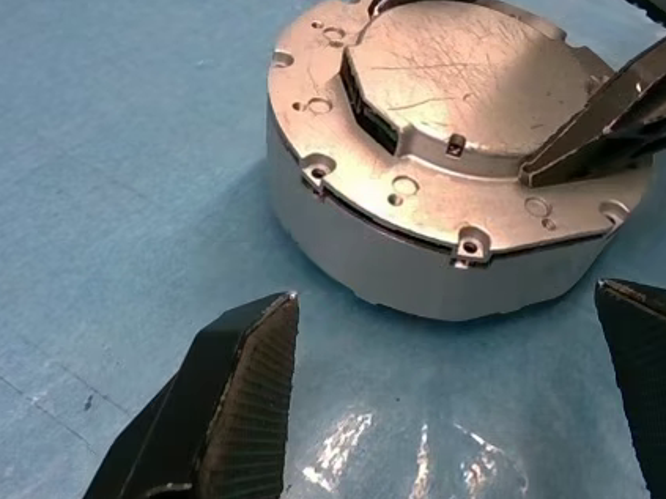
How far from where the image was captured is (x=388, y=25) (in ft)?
0.49

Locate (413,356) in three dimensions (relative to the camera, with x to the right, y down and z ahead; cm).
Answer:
(1.8, 2.4, 13.9)

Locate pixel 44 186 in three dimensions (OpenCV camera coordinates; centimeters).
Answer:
(-7.2, -1.6, 16.1)

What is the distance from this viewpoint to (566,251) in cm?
12.5

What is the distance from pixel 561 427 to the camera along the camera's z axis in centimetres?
13.0

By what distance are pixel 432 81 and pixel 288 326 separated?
6.6 cm

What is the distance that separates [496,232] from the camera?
12.1 centimetres

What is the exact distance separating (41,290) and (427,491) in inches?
3.67

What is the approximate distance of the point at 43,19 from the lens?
0.21 m

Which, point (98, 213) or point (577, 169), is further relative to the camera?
point (98, 213)

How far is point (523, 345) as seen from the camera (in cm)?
14.2

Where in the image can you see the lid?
(462,93)

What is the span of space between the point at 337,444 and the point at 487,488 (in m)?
0.03

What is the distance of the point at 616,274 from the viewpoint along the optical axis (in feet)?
0.51

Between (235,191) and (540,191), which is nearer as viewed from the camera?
(540,191)

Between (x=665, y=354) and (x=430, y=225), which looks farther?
(x=430, y=225)

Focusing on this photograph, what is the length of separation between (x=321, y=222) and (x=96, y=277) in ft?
0.18

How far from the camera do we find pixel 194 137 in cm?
17.8
